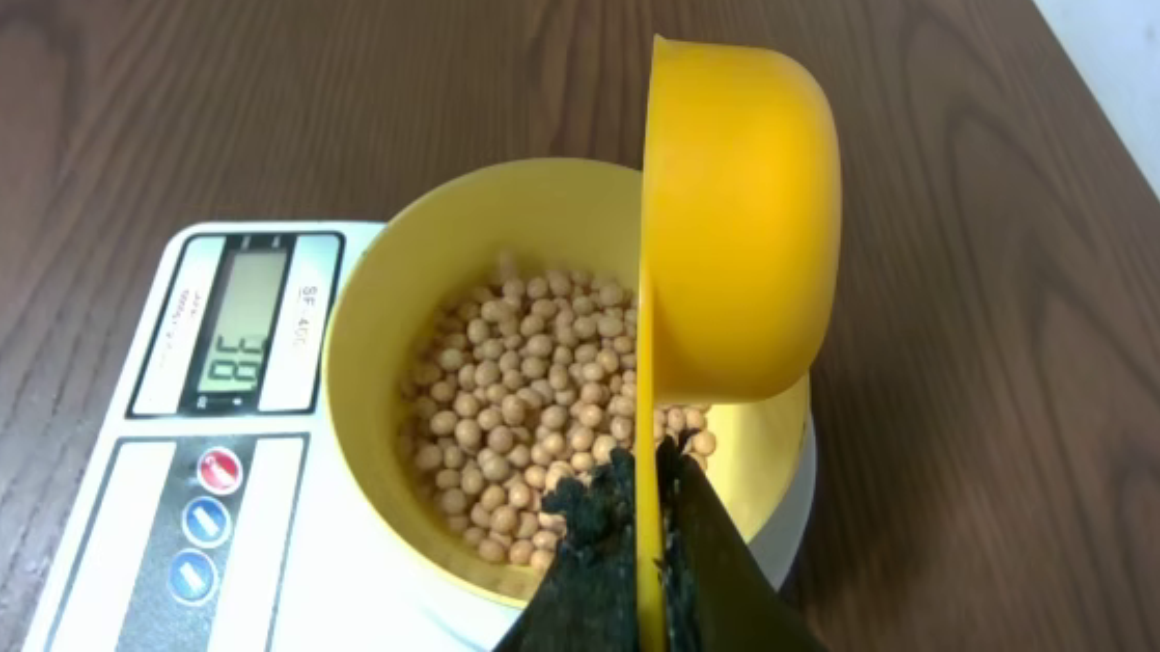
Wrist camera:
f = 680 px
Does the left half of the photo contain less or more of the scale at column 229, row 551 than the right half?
more

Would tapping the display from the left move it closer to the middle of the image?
yes

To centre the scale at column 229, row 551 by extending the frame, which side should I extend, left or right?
left

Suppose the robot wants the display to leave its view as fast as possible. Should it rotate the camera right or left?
right

